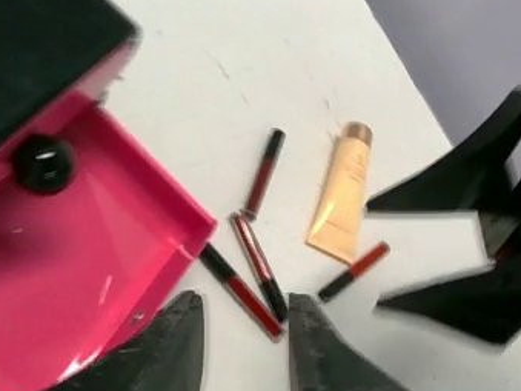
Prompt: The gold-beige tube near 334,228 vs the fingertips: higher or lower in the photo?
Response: The gold-beige tube near 334,228 is higher in the photo.

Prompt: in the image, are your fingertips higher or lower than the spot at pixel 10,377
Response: In the image, the fingertips appear higher than the spot at pixel 10,377.

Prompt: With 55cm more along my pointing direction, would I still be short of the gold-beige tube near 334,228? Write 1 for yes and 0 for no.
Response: 0

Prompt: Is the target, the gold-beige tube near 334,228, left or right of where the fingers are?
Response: Looks like right.

